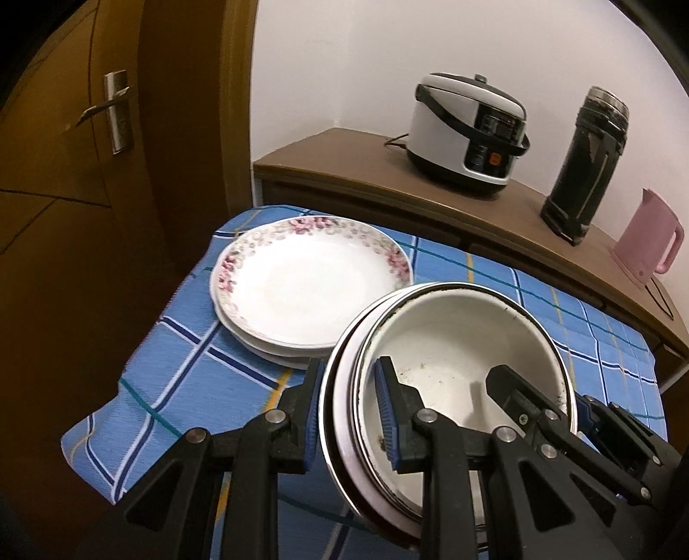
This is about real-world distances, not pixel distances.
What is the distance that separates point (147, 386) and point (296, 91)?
0.536m

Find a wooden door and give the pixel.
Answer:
(86, 172)

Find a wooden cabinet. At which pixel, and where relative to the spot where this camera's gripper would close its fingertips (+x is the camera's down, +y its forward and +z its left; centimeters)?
(345, 155), offset (-30.2, 32.4, 0.4)

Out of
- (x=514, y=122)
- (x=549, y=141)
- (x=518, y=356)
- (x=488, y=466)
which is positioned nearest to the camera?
(x=488, y=466)

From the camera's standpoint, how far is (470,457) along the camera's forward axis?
0.206 ft

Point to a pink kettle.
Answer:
[650, 250]

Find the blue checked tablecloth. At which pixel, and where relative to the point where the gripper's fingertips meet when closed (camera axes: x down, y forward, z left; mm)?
(172, 366), offset (25, 53, 147)

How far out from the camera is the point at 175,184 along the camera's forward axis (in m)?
0.364

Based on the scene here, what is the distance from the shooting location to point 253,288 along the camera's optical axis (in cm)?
24.6

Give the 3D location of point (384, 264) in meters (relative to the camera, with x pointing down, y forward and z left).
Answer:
(-0.032, 0.260, -0.037)

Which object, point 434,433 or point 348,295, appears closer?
point 434,433

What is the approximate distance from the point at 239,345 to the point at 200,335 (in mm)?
40

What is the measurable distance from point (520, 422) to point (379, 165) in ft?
1.482

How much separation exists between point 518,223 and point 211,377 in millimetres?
474

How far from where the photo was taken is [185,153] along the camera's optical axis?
1.035 ft

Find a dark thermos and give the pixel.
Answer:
(586,164)

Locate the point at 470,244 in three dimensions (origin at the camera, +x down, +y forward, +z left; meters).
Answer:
(-0.082, 0.380, -0.194)

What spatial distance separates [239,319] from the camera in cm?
19.3

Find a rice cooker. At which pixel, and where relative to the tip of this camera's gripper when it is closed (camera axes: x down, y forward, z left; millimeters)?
(470, 129), offset (-283, 176, -183)

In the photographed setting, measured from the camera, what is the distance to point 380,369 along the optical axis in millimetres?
100

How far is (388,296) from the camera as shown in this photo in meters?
0.114

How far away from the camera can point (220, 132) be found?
0.280 m

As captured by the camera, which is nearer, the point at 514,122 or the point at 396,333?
the point at 396,333
